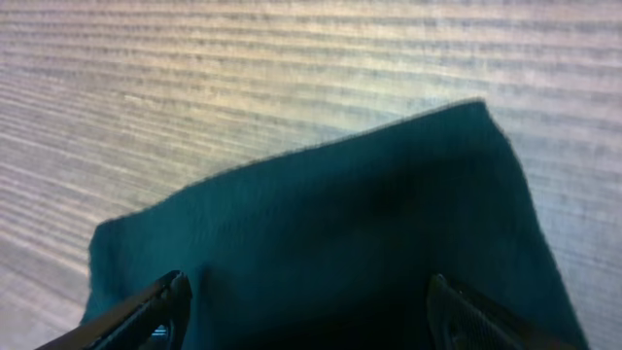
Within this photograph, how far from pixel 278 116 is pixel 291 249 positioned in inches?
2.06

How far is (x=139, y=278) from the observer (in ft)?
0.401

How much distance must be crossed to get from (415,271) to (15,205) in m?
0.179

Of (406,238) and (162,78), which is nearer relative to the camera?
(406,238)

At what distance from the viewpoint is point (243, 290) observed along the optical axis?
0.112m

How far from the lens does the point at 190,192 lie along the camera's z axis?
4.94 inches

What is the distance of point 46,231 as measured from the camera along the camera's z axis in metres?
0.140

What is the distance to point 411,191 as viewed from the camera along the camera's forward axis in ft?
0.352

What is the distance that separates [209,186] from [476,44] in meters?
0.114

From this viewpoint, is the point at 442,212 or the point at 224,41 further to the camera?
the point at 224,41

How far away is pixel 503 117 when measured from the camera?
108 millimetres

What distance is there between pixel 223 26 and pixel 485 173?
12.4cm

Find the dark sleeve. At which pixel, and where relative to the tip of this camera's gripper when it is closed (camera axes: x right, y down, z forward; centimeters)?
(341, 214), offset (1.2, -2.1, 1.6)

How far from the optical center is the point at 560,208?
9.8 centimetres

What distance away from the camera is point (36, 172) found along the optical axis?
14.9cm

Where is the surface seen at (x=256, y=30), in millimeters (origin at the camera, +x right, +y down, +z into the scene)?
(-23, -63, 139)

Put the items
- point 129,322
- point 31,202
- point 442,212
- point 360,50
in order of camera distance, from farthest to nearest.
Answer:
point 31,202 > point 360,50 > point 442,212 > point 129,322

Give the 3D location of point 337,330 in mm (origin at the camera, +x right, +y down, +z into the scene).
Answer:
(10, 52, 104)
